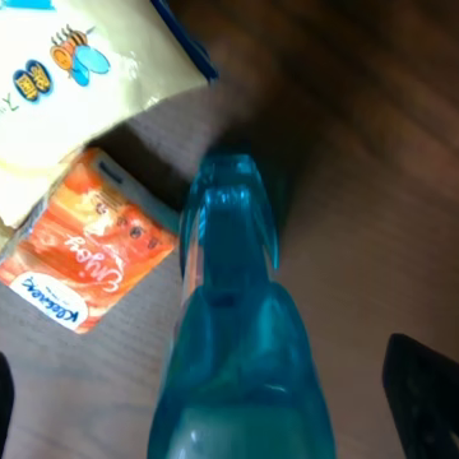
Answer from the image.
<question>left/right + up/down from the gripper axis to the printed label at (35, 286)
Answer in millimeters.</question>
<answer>left 68 and down 30</answer>
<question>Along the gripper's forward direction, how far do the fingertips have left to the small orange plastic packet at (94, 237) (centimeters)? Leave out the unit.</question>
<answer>8</answer>
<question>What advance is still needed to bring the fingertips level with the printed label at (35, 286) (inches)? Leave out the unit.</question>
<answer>3</answer>
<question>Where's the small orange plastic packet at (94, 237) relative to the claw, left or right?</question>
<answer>left</answer>
